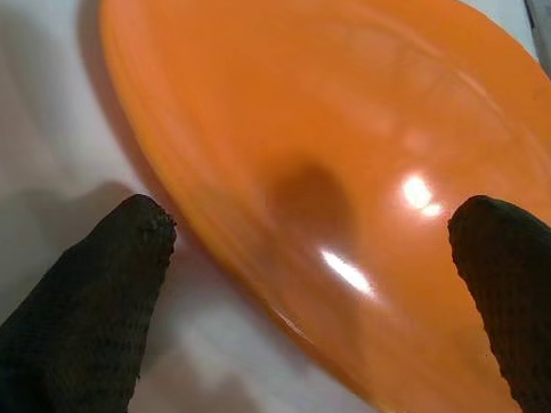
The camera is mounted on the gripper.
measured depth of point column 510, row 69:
23.1 centimetres.
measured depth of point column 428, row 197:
17.1 centimetres.
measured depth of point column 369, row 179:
16.2 centimetres.
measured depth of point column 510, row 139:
21.9 centimetres.
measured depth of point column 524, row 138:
22.1 centimetres.
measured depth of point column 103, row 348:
6.8 centimetres.
